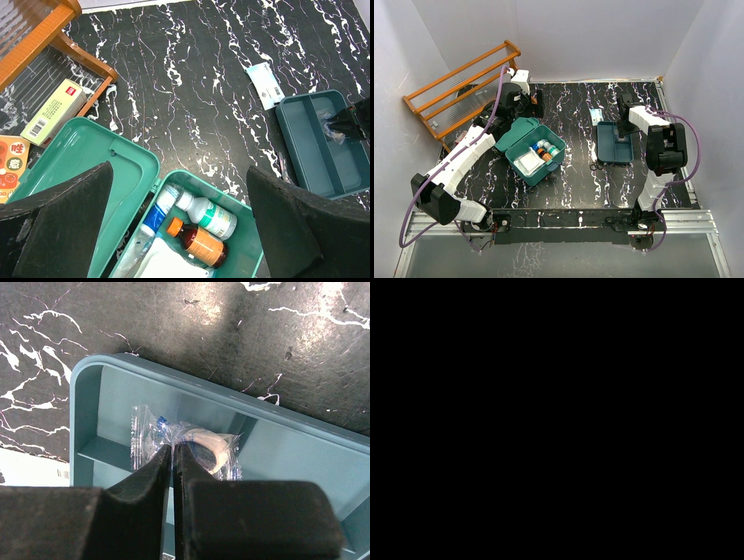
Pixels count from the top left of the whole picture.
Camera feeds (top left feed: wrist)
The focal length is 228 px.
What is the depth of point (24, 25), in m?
0.281
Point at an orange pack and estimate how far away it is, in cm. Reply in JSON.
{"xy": [11, 162], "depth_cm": 36.1}
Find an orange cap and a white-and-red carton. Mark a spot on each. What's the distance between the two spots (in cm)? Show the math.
Orange cap: pixel (174, 226), depth ~ 35.5 cm
White-and-red carton: pixel (55, 111), depth ~ 34.9 cm
Offset in the image plane ~ 25.9 cm
Depth offset = 35.5 - 34.9 = 0.6 cm
Distance = sqrt(offset in the image plane**2 + depth offset**2) = sqrt(25.9**2 + 0.6**2) = 25.9 cm
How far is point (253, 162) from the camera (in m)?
0.443
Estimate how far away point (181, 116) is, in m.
0.442
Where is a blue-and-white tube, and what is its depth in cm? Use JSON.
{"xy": [158, 211], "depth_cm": 35.8}
